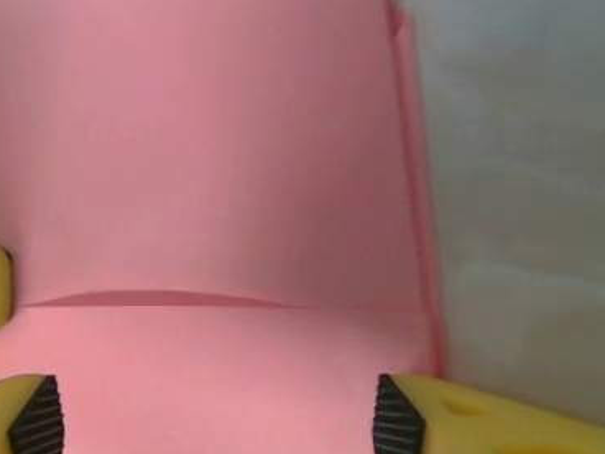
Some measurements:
From the hand camera's perspective, the paper at (168, 89) is offset from the gripper centerline by 3 centimetres up.
